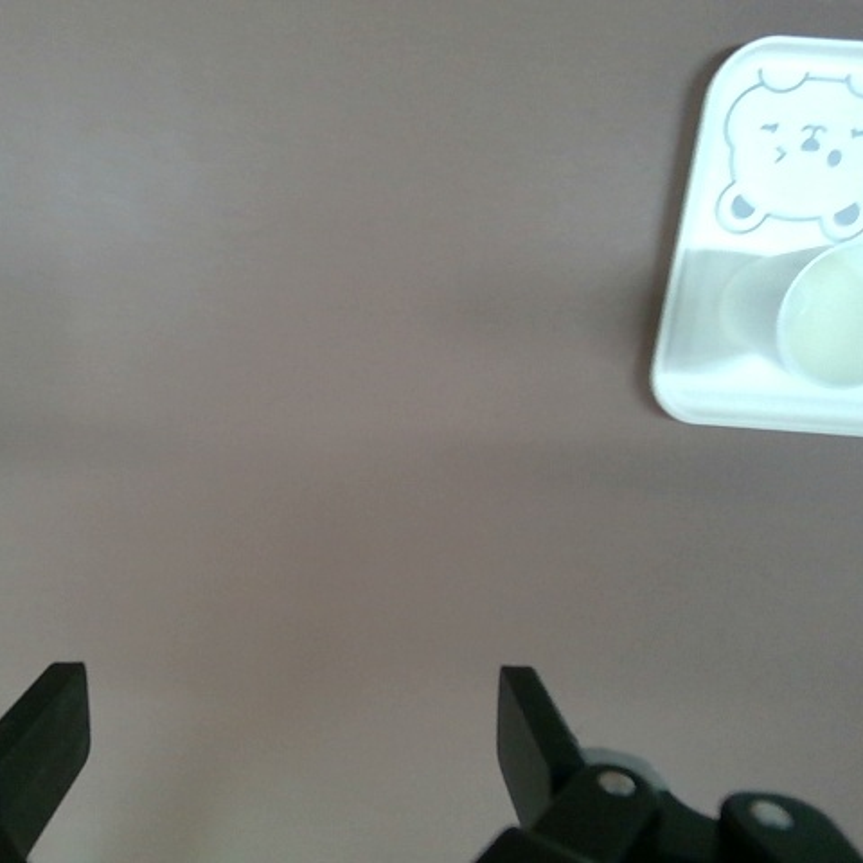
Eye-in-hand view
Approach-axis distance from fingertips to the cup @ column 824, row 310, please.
22.5 cm
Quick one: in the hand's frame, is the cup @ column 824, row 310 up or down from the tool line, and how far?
up by 11.4 cm
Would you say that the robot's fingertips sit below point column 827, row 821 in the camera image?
no
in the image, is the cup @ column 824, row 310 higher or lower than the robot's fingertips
higher
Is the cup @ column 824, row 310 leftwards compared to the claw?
no
